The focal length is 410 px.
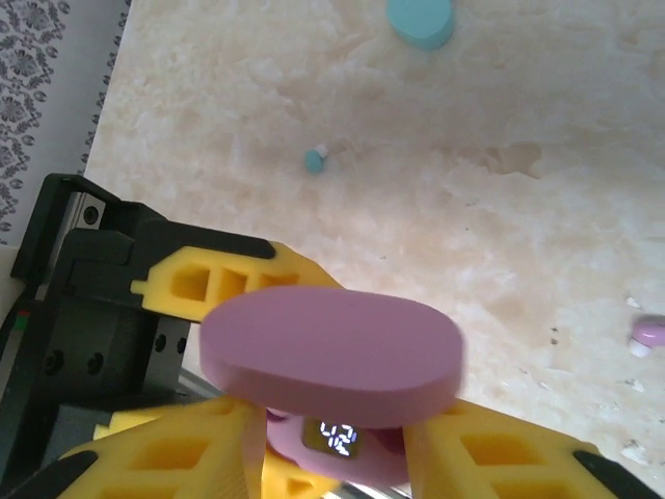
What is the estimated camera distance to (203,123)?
45.7 cm

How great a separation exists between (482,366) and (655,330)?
0.364 feet

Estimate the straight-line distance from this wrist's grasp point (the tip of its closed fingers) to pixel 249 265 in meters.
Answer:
0.05

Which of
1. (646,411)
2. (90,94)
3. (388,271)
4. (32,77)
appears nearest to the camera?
(646,411)

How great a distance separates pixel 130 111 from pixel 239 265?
49.2 cm

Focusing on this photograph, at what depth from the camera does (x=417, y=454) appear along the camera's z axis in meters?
0.08

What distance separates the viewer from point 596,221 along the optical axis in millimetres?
285

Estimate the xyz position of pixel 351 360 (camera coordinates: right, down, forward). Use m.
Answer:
(0.004, 0.020, 0.078)

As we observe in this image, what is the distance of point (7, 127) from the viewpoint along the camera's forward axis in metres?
0.51

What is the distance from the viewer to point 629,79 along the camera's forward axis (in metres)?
0.28

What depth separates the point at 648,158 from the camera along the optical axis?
10.82 inches

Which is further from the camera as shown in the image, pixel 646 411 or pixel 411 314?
pixel 646 411

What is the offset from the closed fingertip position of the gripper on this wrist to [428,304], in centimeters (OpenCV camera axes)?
(7.7, 0.5, 23.7)

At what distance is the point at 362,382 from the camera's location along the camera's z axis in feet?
0.24

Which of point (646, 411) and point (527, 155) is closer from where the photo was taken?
point (646, 411)

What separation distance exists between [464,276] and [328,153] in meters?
0.17

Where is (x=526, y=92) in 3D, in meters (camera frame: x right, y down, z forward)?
(0.149, -0.125, 0.313)

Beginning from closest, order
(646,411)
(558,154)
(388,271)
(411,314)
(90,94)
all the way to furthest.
(411,314) → (646,411) → (558,154) → (388,271) → (90,94)

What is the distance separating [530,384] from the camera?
293mm

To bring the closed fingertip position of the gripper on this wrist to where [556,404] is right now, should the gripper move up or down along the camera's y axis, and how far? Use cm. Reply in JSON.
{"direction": "down", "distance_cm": 7.1}

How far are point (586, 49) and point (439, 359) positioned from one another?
0.32 metres

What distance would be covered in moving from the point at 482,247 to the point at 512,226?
0.03m

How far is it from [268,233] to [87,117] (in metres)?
0.39

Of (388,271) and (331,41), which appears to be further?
(331,41)

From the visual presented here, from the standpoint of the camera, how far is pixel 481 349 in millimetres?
309

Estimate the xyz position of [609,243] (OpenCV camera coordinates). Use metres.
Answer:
(0.192, -0.007, 0.280)

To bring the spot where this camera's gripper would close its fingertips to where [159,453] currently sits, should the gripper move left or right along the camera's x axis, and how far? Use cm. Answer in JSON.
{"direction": "left", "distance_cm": 3.1}
